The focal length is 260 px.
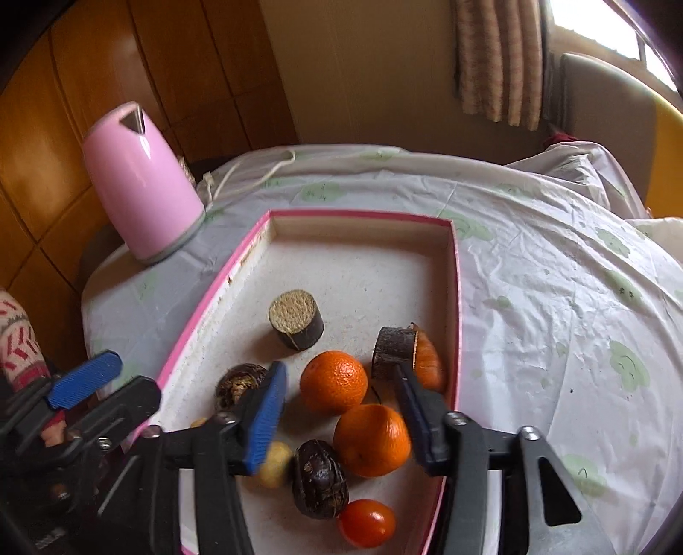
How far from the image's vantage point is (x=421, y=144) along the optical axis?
1.077 metres

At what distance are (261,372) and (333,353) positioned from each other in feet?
0.163

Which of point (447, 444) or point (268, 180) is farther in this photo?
point (268, 180)

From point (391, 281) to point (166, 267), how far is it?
30.2 centimetres

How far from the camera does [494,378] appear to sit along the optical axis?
0.498 ft

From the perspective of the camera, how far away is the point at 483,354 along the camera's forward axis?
165 mm

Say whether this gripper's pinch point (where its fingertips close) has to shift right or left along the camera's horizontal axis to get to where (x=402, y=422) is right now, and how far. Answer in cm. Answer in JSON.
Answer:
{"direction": "right", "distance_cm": 3.0}

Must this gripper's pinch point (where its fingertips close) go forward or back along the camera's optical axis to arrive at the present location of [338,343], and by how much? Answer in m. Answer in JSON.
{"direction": "forward", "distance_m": 0.057}

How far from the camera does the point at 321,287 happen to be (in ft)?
0.732

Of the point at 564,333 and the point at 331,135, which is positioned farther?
the point at 331,135

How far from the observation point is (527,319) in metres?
0.174

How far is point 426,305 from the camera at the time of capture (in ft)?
0.641

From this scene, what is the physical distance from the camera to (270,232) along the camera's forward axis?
10.71 inches

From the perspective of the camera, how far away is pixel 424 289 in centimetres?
20.5

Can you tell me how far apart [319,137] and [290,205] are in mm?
1395

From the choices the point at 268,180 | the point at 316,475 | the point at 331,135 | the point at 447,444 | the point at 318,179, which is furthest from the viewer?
the point at 331,135

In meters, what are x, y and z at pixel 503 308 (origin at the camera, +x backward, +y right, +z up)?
(-0.184, 0.134, -0.008)

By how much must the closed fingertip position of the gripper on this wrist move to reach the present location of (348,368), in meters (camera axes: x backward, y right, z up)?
(-0.009, 0.004, -0.001)

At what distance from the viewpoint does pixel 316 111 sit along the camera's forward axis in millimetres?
1267

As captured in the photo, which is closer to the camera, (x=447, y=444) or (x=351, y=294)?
(x=447, y=444)

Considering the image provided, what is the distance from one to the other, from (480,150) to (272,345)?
1197 millimetres

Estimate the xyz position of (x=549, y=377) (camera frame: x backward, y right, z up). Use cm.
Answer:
(-14.0, 15.3, -5.8)

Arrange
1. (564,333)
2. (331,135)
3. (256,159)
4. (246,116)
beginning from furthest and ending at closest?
(331,135) > (246,116) > (256,159) > (564,333)

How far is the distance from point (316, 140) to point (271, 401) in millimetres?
1707

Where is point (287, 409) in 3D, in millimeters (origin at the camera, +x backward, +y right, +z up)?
(-160, -34, -73)

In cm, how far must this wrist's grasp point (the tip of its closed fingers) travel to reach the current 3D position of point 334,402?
1.9

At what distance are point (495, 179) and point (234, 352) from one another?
375mm
